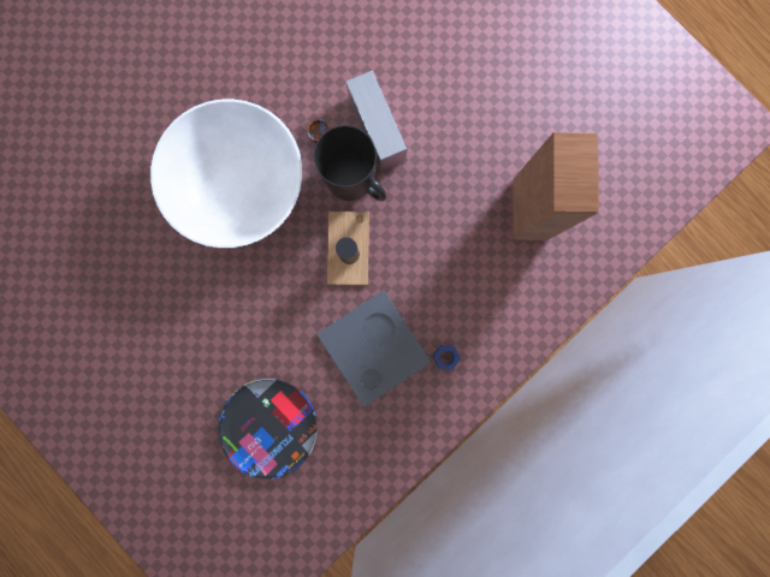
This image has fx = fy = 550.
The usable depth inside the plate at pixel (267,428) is 0.9 cm.
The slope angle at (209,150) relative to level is 41 degrees.
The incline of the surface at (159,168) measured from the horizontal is 74 degrees.
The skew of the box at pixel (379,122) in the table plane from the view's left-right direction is 67 degrees.
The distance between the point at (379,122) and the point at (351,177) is 8.7 cm.
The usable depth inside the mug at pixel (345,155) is 9.1 cm.
